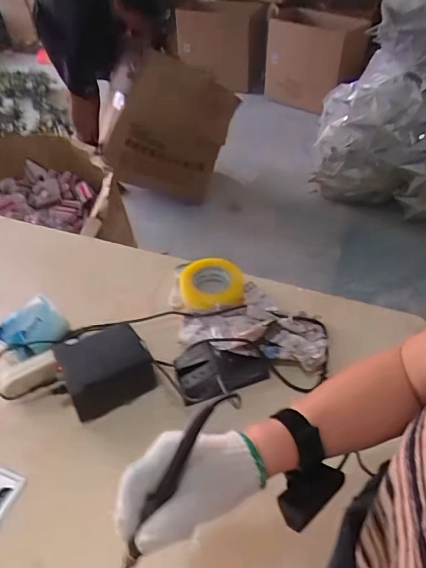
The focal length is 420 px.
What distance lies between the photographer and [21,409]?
72.5 cm

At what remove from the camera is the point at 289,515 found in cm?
39.6

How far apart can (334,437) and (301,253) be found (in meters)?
1.771

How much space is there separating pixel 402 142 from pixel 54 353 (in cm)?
183.5

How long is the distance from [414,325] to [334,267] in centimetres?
127.5

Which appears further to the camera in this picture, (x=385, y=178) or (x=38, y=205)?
(x=385, y=178)

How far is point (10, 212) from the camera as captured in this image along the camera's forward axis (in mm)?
1570

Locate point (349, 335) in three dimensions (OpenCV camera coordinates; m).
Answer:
(0.270, 0.101, 0.842)

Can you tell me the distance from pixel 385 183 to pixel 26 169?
1714 millimetres

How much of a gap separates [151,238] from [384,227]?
3.924 ft

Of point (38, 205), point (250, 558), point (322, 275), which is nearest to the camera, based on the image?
point (250, 558)

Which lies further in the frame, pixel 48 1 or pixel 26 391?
pixel 48 1

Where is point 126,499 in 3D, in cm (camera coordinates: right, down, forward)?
(-7.1, 17.6, 34.7)

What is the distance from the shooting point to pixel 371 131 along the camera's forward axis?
1925 mm

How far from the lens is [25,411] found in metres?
0.724

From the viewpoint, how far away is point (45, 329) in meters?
0.821

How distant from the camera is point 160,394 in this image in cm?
74.8

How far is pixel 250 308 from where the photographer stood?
2.774 ft

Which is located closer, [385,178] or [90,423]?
[90,423]

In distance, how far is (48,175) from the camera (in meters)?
1.741

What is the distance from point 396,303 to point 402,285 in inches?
3.62

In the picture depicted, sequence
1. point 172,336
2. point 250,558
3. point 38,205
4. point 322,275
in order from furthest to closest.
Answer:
point 322,275 > point 38,205 > point 172,336 > point 250,558

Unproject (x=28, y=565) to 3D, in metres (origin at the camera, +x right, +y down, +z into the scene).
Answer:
(-0.251, 0.384, 0.578)
